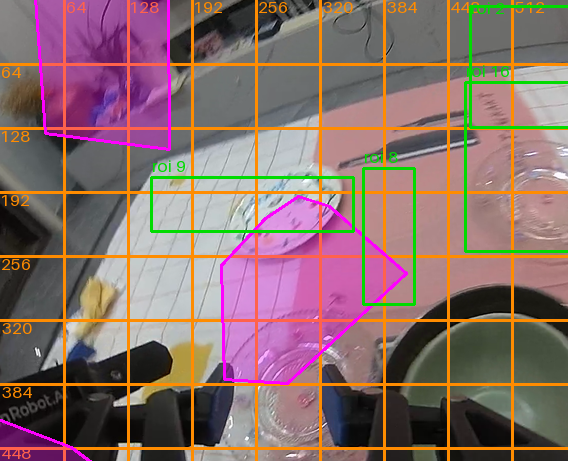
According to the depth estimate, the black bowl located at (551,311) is sixteen centimetres from the camera.
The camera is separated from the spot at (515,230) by thirty-one centimetres.
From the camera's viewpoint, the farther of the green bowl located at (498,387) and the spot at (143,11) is the spot at (143,11).
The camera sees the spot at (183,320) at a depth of forty-three centimetres.
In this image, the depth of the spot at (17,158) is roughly two hundred centimetres.
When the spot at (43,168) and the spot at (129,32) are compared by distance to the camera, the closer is the spot at (129,32).
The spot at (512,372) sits eighteen centimetres from the camera.
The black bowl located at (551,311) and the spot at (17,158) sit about two hundred sixty-five centimetres from each other.
